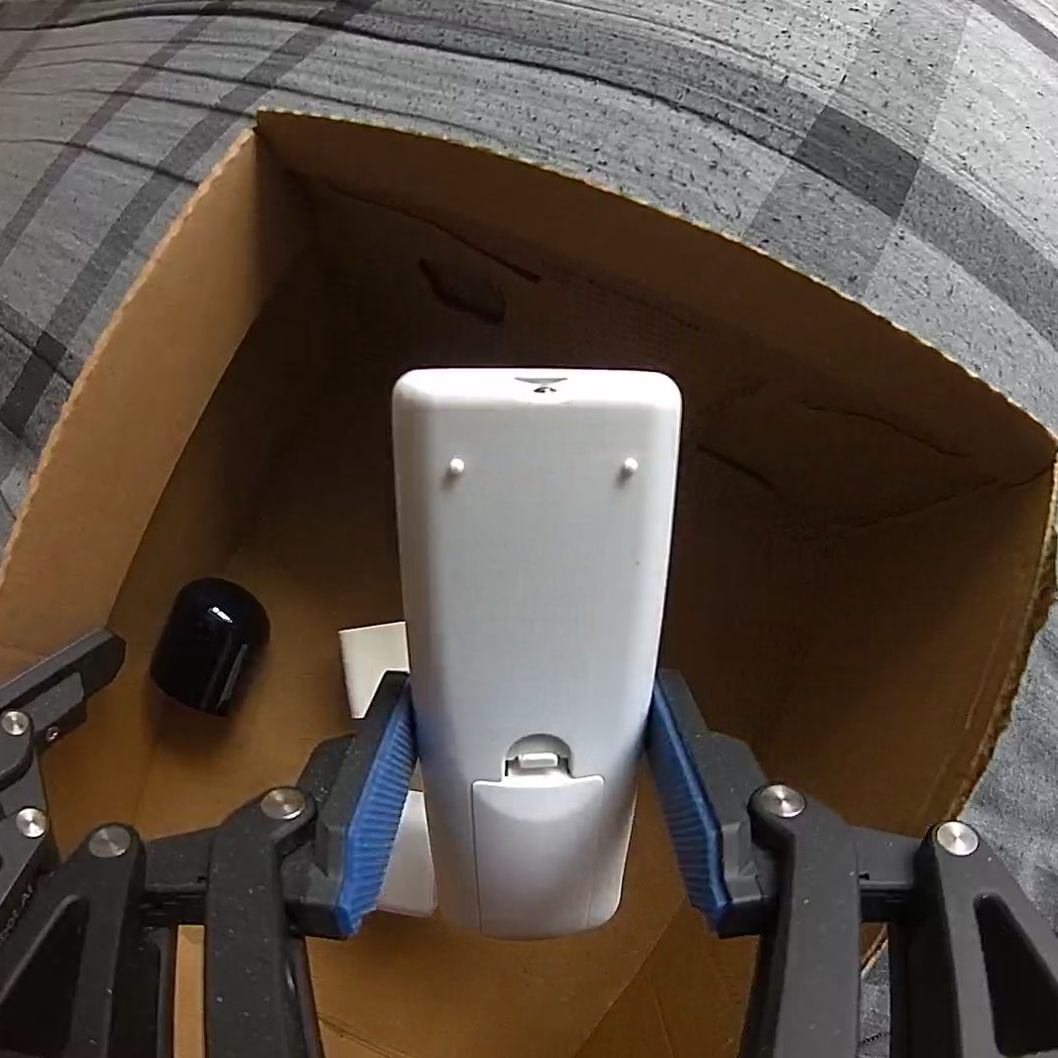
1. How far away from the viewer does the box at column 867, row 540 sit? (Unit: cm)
The depth is 18.7 cm.
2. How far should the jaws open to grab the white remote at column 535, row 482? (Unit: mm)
Around 42 mm across.
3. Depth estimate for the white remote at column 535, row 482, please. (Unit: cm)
Estimated at 9.2 cm.
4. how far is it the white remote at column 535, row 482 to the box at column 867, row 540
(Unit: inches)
Straight line: 5.9 in.
